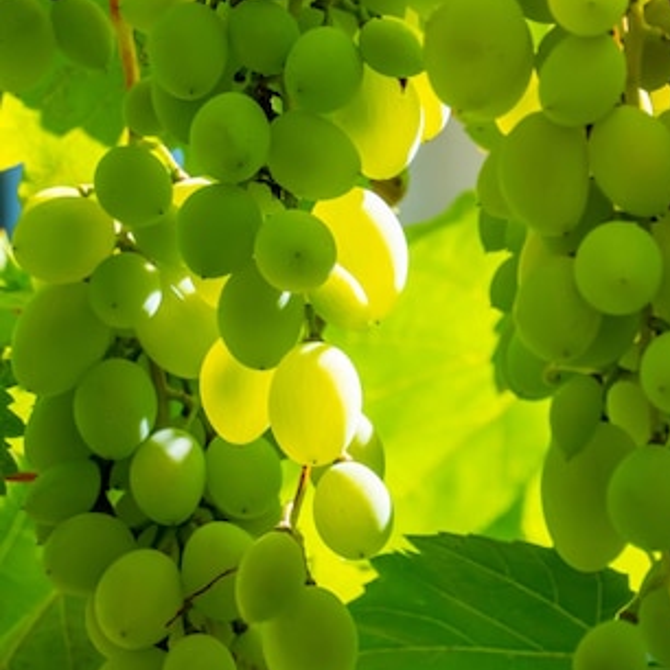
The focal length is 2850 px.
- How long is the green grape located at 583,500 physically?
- 24mm
